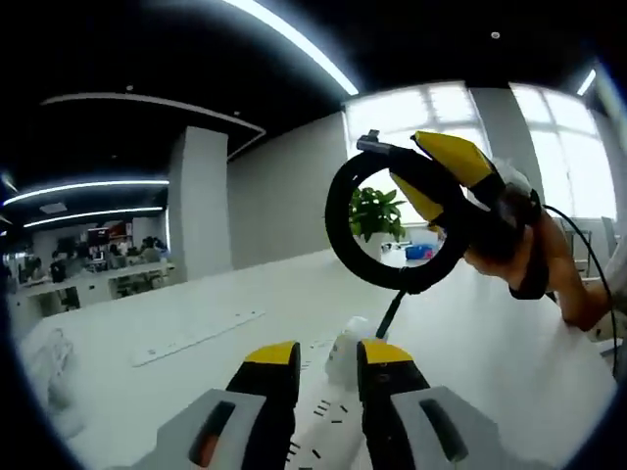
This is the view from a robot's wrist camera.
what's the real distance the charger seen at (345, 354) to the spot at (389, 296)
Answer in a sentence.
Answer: The distance is about 32.3 cm.
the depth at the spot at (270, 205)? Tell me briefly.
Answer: 305.0 cm.
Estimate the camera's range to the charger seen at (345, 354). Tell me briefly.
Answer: Approximately 14.3 cm.
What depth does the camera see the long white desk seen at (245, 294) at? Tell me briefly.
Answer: 55.1 cm, roughly.
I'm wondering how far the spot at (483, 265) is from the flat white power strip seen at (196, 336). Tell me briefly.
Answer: Estimated: 40.7 cm.
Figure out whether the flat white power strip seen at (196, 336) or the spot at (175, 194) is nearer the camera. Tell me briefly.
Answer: the flat white power strip seen at (196, 336)
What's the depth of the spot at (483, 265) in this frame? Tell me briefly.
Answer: Depth: 13.8 cm.
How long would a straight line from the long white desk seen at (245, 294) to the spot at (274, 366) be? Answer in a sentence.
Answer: It's about 51.8 cm.
